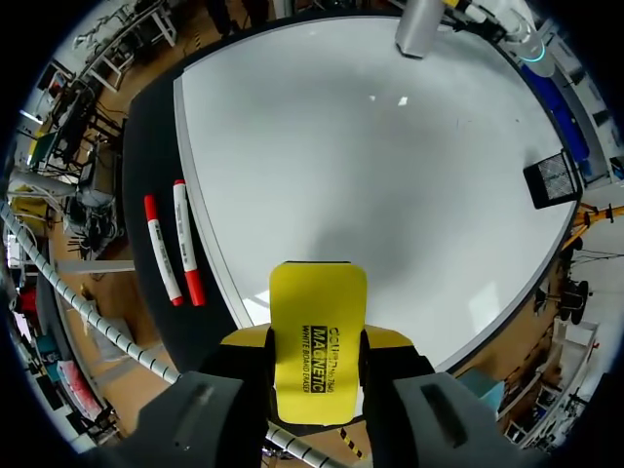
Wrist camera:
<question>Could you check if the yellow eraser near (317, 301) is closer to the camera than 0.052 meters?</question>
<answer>No</answer>
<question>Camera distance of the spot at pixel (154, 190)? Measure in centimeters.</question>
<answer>20.0</answer>
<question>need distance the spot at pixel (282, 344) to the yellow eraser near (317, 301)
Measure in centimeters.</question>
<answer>2.8</answer>
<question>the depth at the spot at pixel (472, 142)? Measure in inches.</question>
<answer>7.7</answer>
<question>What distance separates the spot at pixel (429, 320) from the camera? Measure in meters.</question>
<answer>0.182</answer>
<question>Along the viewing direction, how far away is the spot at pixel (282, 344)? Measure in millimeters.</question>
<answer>90</answer>
